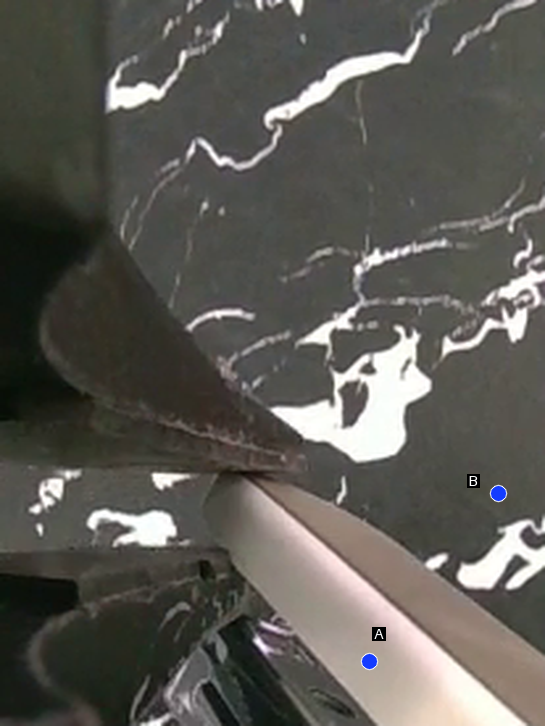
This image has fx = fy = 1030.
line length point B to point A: 5.8in.
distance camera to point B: 9.6in.
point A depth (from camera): 4.0in.
